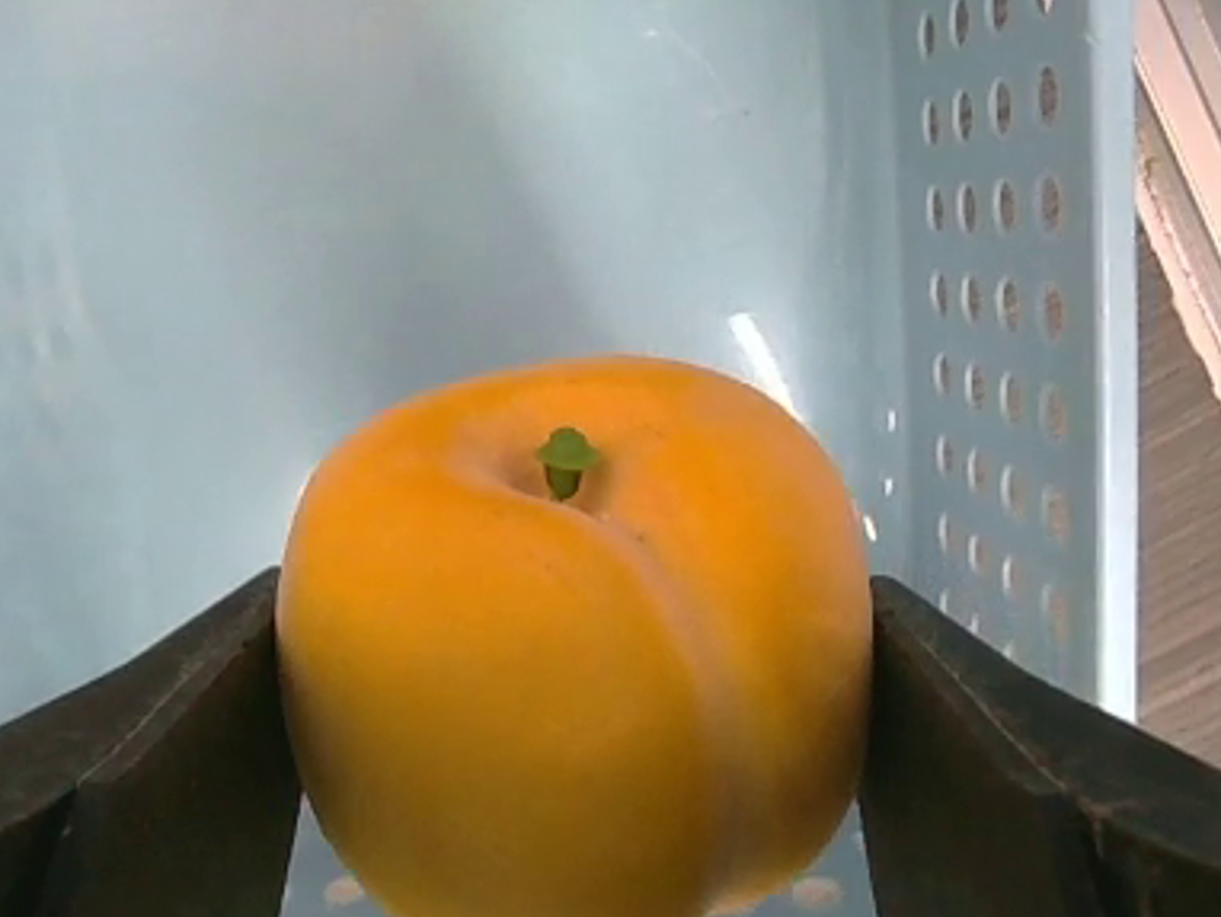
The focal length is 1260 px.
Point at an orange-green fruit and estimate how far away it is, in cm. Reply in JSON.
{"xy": [573, 714], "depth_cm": 10.7}
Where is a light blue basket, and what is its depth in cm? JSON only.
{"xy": [43, 193], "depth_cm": 23.6}
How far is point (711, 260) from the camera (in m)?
0.240
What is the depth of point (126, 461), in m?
0.245
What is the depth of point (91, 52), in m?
0.231
